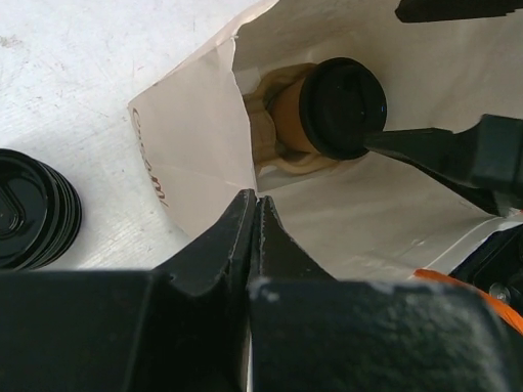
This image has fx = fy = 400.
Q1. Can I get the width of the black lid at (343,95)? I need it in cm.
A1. ~7.5 cm.

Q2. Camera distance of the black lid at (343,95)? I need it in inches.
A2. ~13.3 in.

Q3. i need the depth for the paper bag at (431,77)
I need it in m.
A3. ~0.300 m.

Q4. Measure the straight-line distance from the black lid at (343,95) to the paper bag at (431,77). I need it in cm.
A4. ~7.1 cm.

